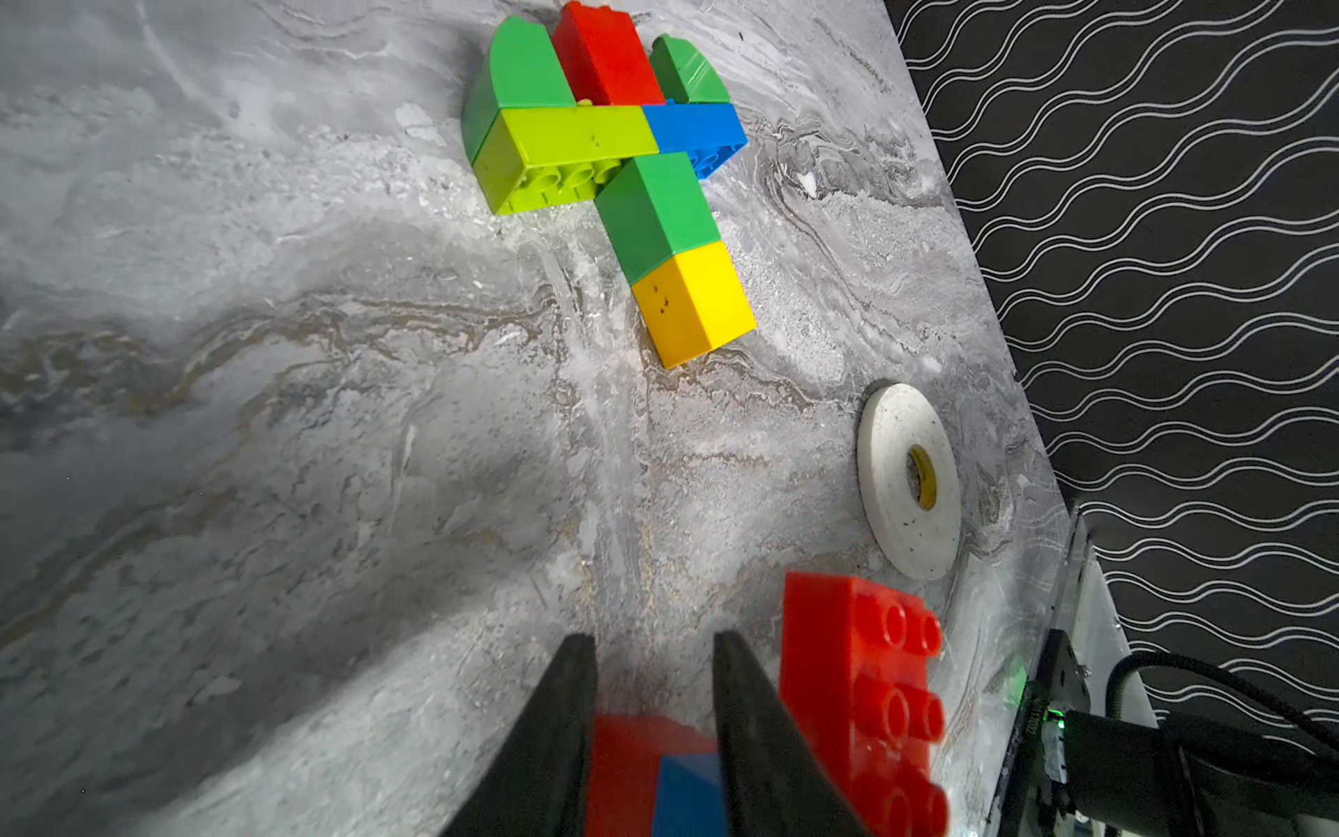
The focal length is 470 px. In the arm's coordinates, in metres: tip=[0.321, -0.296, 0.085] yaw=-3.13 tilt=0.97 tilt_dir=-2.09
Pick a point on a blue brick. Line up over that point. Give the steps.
Blue brick: pixel (699, 129)
Spot straight below the gripper: (524, 625)
Gap right in the picture ≈ 0.049 m
Gap up in the picture ≈ 0.189 m
Picture right, in the arm's axes = (cos(yaw), sin(yaw)) = (cos(-3.13), sin(-3.13)) = (-1.000, -0.012)
Picture up, in the arm's axes = (-sin(yaw), cos(yaw)) = (0.012, -1.000)
Move = gap right · picture right + gap up · picture up = 0.049 · (-1.000, -0.012) + 0.189 · (0.012, -1.000) = (-0.047, -0.190) m
Goal = tip + move = (0.321, -0.296) + (-0.047, -0.190) = (0.274, -0.486) m
Distance to move = √((-0.047)² + (-0.190)²) = 0.196 m
Lined up before moving (within 0.02 m)? 0.196 ≥ 0.02, so no
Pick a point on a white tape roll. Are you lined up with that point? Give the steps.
White tape roll: pixel (904, 455)
Spot straight below the gripper: (524, 625)
Gap right in the picture ≈ 0.247 m
Gap up in the picture ≈ 0.079 m
Picture right, in the arm's axes = (cos(yaw), sin(yaw)) = (cos(-3.13), sin(-3.13)) = (-1.000, -0.012)
Picture up, in the arm's axes = (-sin(yaw), cos(yaw)) = (0.012, -1.000)
Move = gap right · picture right + gap up · picture up = 0.247 · (-1.000, -0.012) + 0.079 · (0.012, -1.000) = (-0.246, -0.082) m
Goal = tip + move = (0.321, -0.296) + (-0.246, -0.082) = (0.075, -0.378) m
Distance to move = √((-0.246)² + (-0.082)²) = 0.259 m
Lined up (within 0.02 m)? 0.259 ≥ 0.02, so no
